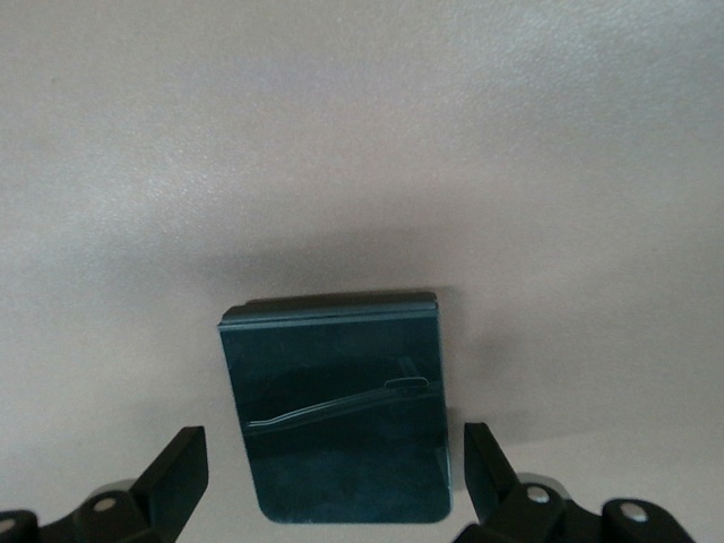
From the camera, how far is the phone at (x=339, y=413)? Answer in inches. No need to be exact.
5in
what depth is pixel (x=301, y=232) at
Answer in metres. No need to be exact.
0.14m
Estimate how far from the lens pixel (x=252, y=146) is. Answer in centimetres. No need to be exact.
14cm
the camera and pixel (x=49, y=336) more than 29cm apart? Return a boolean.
false
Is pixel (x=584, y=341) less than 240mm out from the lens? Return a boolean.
true
